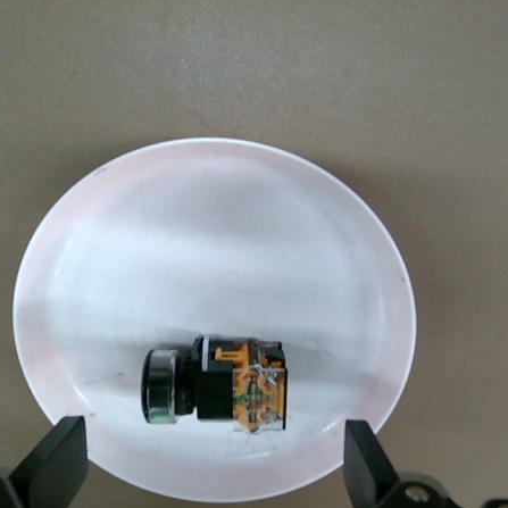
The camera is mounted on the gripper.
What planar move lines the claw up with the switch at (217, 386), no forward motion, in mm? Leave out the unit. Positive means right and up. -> [-3, +3]
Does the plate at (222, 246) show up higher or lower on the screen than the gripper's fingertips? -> higher
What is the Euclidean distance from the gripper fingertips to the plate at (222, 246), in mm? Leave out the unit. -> 82
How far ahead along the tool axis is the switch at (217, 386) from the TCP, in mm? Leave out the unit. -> 34
